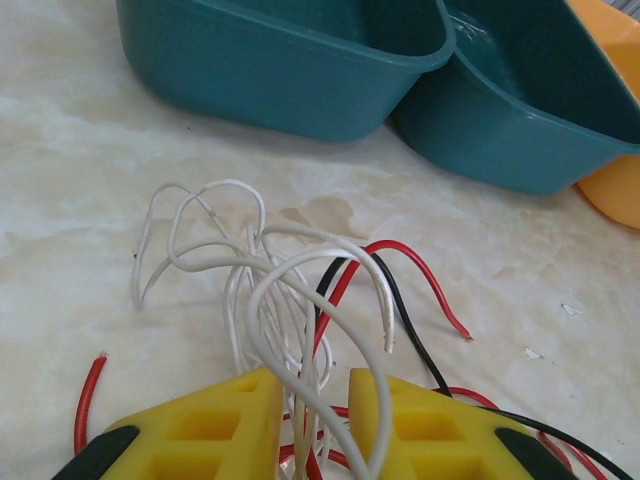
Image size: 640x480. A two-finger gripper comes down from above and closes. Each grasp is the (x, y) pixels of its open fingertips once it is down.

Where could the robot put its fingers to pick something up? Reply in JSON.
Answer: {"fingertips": [[195, 200], [196, 333]]}

